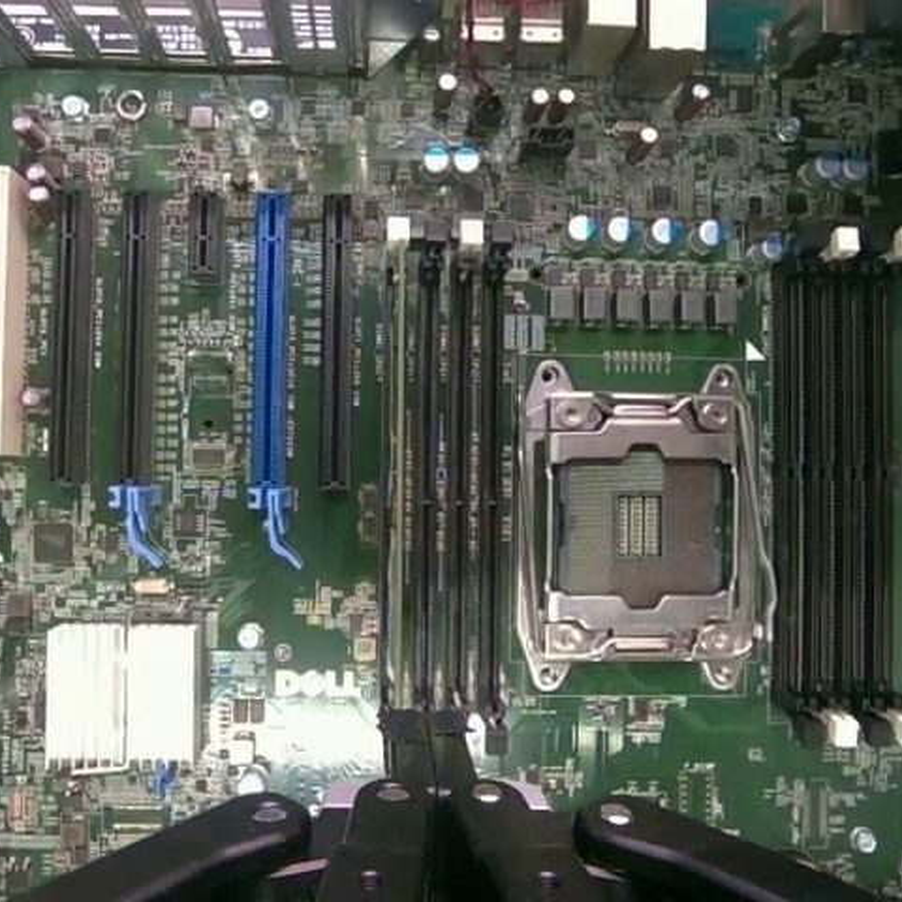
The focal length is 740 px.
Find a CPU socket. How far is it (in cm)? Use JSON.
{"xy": [639, 521], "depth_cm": 23.3}
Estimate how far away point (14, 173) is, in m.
0.22
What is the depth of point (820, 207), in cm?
24.1
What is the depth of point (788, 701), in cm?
22.9
